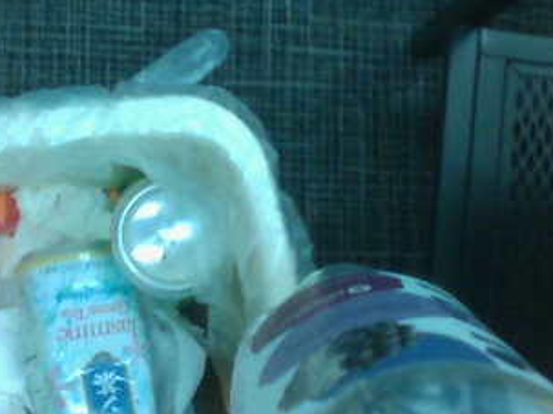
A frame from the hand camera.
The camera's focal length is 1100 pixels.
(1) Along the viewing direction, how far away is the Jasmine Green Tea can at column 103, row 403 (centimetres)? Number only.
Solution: 50.0
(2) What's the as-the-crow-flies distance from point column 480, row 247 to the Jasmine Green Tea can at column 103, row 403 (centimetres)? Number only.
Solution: 32.5
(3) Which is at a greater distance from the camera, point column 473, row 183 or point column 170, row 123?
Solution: point column 473, row 183
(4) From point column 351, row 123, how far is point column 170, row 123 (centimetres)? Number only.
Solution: 45.0
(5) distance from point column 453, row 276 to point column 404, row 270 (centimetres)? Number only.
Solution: 15.0
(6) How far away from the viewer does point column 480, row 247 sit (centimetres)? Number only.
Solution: 73.9
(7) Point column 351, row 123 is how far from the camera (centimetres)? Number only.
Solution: 88.4
